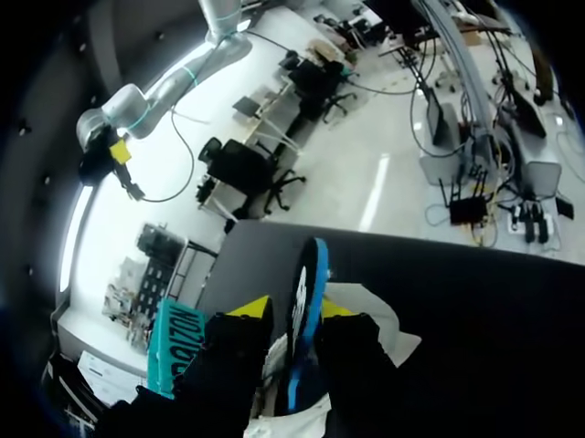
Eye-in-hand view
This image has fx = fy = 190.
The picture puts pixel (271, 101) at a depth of 2.73 m.
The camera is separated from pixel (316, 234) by 0.34 m.
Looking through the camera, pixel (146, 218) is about 2.20 m away.
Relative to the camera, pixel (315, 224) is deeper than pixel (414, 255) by 1.45 m.
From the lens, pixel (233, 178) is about 1.80 m away.
